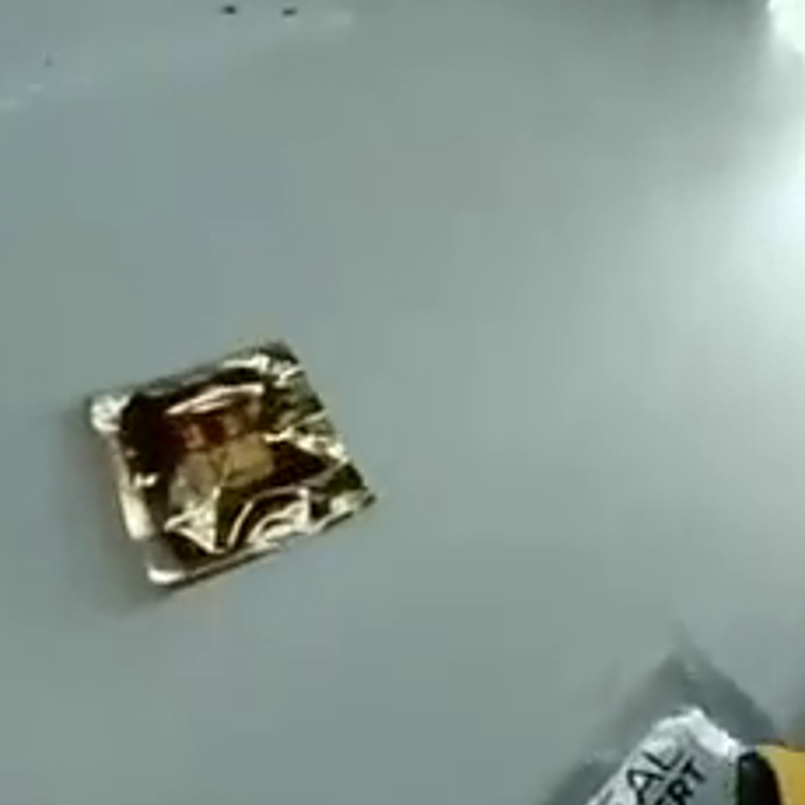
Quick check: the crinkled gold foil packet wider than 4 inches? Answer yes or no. No
